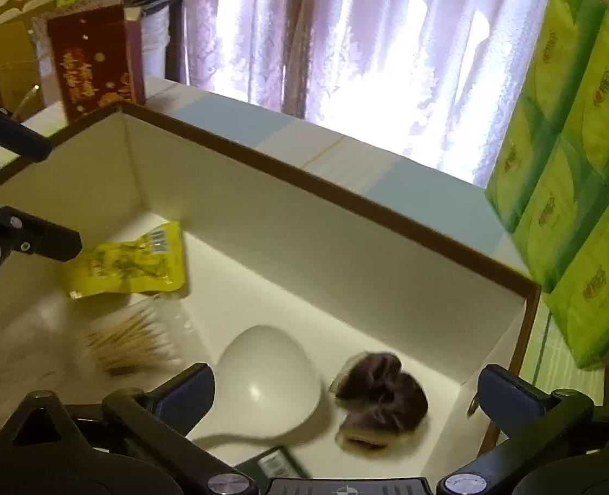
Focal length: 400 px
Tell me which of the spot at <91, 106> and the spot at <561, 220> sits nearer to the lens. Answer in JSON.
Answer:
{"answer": "spot at <561, 220>"}
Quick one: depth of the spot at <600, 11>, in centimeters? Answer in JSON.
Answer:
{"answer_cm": 21.7}
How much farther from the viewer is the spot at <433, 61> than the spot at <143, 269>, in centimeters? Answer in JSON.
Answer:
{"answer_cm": 83.6}
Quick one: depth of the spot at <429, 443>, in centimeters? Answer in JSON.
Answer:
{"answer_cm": 23.5}
